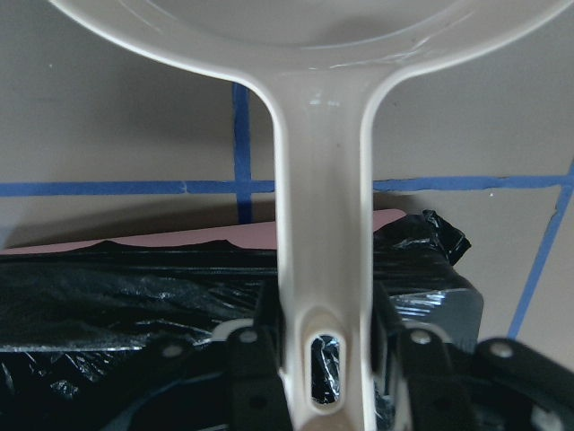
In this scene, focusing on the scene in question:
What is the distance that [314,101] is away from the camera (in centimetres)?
12.9

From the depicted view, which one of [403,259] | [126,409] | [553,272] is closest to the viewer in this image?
[126,409]

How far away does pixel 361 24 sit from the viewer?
0.161 meters

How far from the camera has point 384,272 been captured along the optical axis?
0.756ft

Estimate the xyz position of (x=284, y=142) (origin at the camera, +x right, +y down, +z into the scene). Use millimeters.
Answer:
(-2, -23, 129)

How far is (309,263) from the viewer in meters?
0.135

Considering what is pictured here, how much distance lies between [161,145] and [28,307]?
0.121 m

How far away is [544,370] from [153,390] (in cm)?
8.9

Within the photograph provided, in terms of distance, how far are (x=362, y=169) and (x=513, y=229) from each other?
231 millimetres

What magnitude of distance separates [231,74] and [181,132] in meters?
0.147

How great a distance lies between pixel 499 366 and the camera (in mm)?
97

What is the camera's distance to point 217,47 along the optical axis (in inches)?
5.53

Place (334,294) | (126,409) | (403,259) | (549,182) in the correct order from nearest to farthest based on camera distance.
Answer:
1. (126,409)
2. (334,294)
3. (403,259)
4. (549,182)

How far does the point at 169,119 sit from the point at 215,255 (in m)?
0.092

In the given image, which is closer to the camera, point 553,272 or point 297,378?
point 297,378

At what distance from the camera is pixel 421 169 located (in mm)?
285

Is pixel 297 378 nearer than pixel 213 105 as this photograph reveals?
Yes

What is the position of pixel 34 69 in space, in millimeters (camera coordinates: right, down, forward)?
(-151, -85, 243)

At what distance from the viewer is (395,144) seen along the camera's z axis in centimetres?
27.6

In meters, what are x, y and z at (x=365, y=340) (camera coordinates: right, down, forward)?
(0.024, 0.041, 0.134)

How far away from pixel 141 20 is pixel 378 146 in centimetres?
17.8

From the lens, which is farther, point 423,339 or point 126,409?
point 423,339

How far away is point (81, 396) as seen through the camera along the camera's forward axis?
3.42 inches
